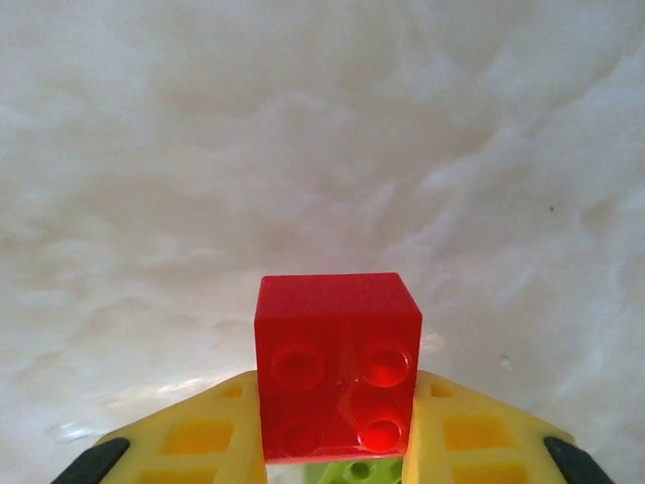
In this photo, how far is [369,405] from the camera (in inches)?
3.06

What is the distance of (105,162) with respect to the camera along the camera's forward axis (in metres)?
0.12

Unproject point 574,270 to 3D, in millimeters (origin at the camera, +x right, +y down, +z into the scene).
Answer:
(85, 8, 133)

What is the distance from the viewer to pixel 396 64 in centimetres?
11.3

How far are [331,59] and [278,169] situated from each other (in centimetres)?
3.4

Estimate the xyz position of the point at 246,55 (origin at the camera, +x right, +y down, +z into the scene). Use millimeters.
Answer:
(-21, -53, 110)

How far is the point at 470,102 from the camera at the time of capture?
4.62 inches

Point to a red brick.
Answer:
[338,344]

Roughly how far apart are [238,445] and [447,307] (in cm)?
9.1

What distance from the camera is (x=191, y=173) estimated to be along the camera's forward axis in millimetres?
117

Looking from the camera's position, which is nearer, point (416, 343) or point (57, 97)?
point (416, 343)

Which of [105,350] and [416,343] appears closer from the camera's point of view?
[416,343]

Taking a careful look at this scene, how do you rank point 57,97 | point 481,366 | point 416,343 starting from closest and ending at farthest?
point 416,343, point 57,97, point 481,366

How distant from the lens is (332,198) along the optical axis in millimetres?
122

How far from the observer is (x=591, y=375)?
14.4 centimetres

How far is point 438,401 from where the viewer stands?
0.246 feet

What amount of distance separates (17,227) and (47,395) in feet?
0.19

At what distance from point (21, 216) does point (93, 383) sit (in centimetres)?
5.9
